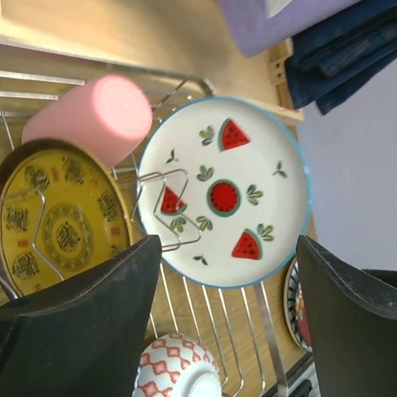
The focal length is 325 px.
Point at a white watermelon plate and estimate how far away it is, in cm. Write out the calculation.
Position in the image: (224, 194)
Edges: (224, 98), (224, 287)
Size in pixels = 287 - 98 = 189 px
True size ≈ 20.3 cm
Depth = focal length * true size / size in pixels = 325 * 20.3 / 189 = 34.9 cm
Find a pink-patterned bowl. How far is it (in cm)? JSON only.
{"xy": [174, 367], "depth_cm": 32.9}
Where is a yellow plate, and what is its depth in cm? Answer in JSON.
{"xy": [54, 218], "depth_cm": 25.9}
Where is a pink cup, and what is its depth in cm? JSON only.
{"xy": [92, 116], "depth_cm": 23.6}
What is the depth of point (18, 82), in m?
0.319
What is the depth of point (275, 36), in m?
0.422
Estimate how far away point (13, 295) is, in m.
0.273
